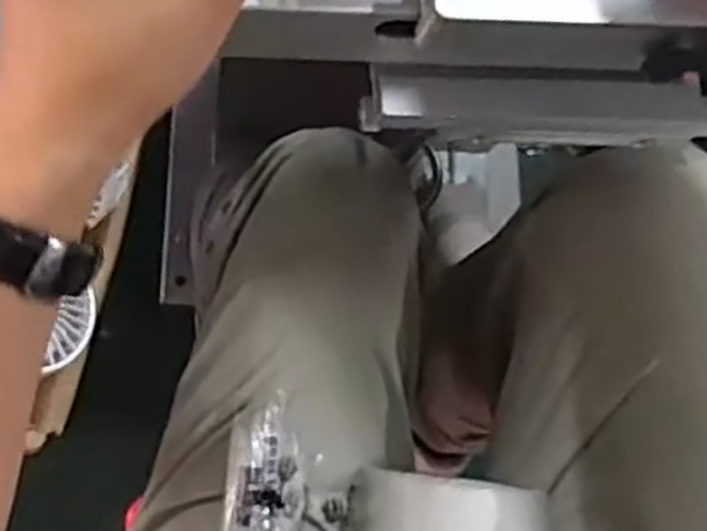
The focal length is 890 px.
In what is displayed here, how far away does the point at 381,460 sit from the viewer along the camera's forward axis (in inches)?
21.70

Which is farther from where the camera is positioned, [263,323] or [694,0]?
[263,323]

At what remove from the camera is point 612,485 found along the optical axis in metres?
0.506

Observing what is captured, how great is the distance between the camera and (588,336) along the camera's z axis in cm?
51.4

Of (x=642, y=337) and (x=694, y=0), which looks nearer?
(x=694, y=0)

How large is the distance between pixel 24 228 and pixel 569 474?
356 mm

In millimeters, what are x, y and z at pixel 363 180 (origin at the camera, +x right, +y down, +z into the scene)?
(5, -53, 553)

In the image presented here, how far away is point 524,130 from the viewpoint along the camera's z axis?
455 mm

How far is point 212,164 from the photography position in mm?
1029

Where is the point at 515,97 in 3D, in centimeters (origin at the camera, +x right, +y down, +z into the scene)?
(7.6, -8.2, 44.5)

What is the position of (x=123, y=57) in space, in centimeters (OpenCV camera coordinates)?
(-6.6, -6.0, 24.6)

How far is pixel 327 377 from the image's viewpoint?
524 mm

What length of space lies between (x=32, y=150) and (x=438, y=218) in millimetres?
785

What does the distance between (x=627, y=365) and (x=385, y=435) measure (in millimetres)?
138

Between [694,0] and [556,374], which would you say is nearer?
[694,0]

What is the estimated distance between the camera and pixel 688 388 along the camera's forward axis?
496 millimetres

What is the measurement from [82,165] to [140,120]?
0.023 m

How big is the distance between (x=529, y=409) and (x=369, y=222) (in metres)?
0.138

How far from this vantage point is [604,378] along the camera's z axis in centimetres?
51.1

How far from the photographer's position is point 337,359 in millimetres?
528

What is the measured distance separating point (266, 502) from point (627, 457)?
185mm
